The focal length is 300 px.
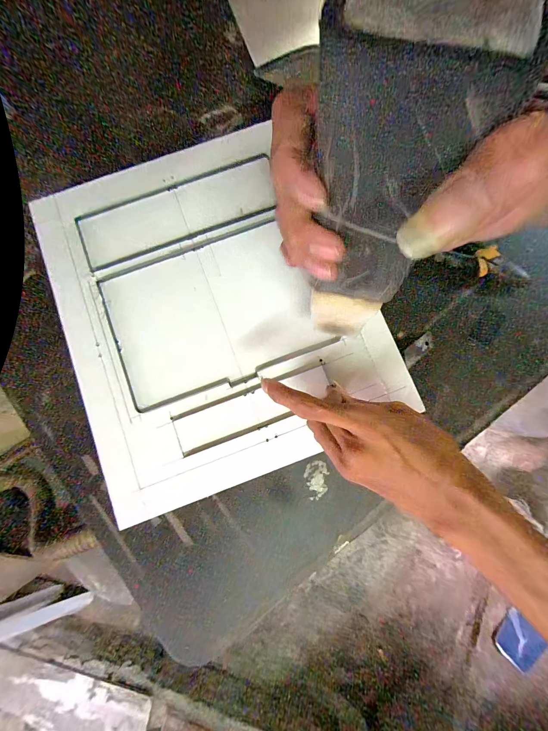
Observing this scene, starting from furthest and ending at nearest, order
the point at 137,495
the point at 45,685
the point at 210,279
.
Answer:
1. the point at 45,685
2. the point at 210,279
3. the point at 137,495

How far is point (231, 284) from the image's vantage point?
31.9 cm

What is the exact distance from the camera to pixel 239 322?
311 mm

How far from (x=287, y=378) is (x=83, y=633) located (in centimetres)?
114.3

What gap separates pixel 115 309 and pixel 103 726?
121.0 centimetres

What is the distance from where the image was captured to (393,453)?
0.641 ft

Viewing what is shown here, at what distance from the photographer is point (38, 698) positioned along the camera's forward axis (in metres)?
0.843

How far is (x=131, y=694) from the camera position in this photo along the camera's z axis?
83.5 centimetres

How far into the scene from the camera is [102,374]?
1.001 ft

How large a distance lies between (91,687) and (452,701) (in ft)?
3.038

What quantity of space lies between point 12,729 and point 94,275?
4.274 feet

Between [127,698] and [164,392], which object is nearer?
[164,392]

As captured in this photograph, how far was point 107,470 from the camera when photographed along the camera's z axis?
0.963 feet

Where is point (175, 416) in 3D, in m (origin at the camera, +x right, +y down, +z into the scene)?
(-0.098, 0.050, 0.295)

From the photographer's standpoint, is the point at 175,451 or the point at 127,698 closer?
the point at 175,451

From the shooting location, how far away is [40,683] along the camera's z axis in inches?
32.11

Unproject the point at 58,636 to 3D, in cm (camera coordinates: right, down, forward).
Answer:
(-63.0, 79.3, 87.0)

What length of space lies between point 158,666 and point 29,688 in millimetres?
357

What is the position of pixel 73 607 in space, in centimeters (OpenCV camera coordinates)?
(-62.0, 74.7, 91.6)

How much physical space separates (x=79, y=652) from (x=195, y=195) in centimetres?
123.6

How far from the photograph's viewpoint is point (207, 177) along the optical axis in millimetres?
331

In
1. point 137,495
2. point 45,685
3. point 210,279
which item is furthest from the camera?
point 45,685

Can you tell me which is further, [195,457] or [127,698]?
[127,698]
